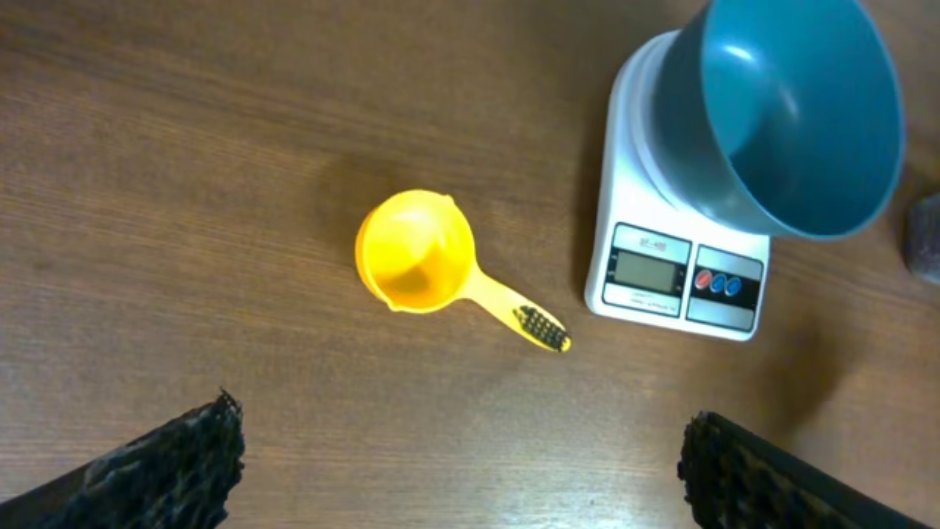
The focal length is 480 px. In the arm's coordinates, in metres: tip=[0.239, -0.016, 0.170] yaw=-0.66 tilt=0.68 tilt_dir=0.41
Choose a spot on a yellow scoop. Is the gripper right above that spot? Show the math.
Yellow scoop: at (416, 249)
Where the gripper would land: (350, 363)
Offset right in the picture ≈ 0.035 m
Offset up in the picture ≈ 0.065 m
Picture right, in the arm's axes = (cos(yaw), sin(yaw)) = (cos(-0.66), sin(-0.66)) = (0.790, -0.613)
Picture up, in the arm's axes = (-sin(yaw), cos(yaw)) = (0.613, 0.790)
Move = offset right · picture right + offset up · picture up = 0.035 · (0.790, -0.613) + 0.065 · (0.613, 0.790) = (0.067, 0.030) m
Target = tip + move = (0.239, -0.016) + (0.067, 0.030) = (0.306, 0.014) m
Length of the move = √(0.067² + 0.030²) = 0.073 m
Lined up (within 0.02 m)? 0.073 ≥ 0.02, so no
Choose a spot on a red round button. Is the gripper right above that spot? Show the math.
Red round button: at (702, 279)
Where the gripper would land: (350, 363)
Offset right in the picture ≈ 0.245 m
Offset up in the picture ≈ 0.055 m
Picture right, in the arm's axes = (cos(yaw), sin(yaw)) = (cos(-0.66), sin(-0.66)) = (0.790, -0.613)
Picture up, in the arm's axes = (-sin(yaw), cos(yaw)) = (0.613, 0.790)
Move = offset right · picture right + offset up · picture up = 0.245 · (0.790, -0.613) + 0.055 · (0.613, 0.790) = (0.227, -0.107) m
Target = tip + move = (0.239, -0.016) + (0.227, -0.107) = (0.466, -0.123) m
Length of the move = √(0.227² + (-0.107)²) = 0.251 m
Lined up (within 0.02 m)? 0.251 ≥ 0.02, so no
